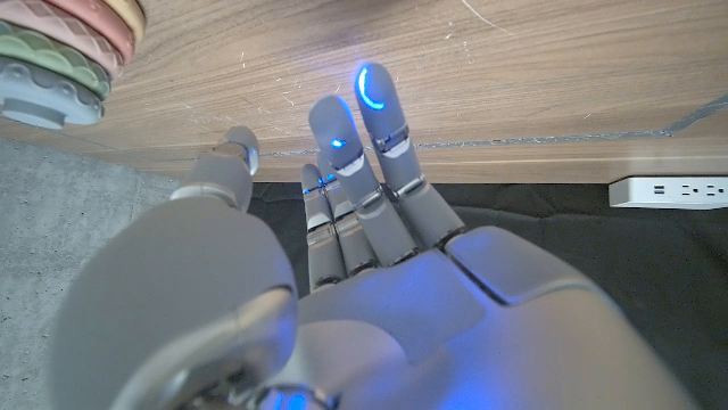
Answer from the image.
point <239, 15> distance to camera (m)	0.193
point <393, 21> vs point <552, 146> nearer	point <393, 21>
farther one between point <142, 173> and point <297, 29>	point <142, 173>
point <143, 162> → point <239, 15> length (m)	0.740
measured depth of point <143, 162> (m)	0.721
